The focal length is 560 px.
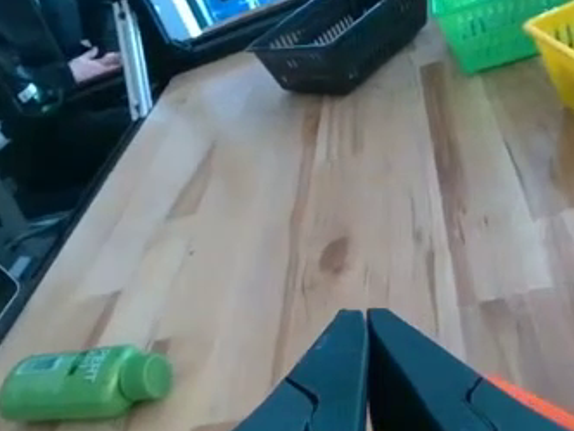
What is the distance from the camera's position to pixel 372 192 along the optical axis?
14.46 inches

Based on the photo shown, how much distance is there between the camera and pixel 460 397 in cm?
6.8

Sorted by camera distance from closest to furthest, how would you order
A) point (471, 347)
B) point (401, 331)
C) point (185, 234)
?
point (401, 331)
point (471, 347)
point (185, 234)

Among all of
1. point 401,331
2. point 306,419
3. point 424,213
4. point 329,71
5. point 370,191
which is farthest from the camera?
point 329,71

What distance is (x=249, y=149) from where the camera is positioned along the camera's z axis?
49.5 cm

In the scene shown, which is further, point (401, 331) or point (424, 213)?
point (424, 213)

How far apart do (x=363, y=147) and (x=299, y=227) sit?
3.56 inches

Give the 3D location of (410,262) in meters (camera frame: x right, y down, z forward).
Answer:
(0.068, 0.025, 0.302)

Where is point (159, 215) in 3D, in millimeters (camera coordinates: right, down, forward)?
(-102, 0, 465)

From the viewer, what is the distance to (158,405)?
0.969ft

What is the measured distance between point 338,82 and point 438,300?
0.274 metres

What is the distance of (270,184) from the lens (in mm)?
431

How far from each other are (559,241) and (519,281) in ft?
0.103

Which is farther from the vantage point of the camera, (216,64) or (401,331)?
(216,64)

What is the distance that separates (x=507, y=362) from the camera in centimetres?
23.1

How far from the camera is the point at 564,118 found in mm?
344

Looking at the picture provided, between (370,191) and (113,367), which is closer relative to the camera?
(113,367)

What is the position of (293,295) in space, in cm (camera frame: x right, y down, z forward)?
(0.4, 4.5, 32.0)

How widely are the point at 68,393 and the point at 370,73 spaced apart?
362mm

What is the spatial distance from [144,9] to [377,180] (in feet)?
1.588

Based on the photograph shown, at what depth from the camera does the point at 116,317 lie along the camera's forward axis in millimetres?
375

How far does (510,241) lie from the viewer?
0.929 feet

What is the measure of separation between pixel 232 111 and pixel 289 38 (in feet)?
0.302
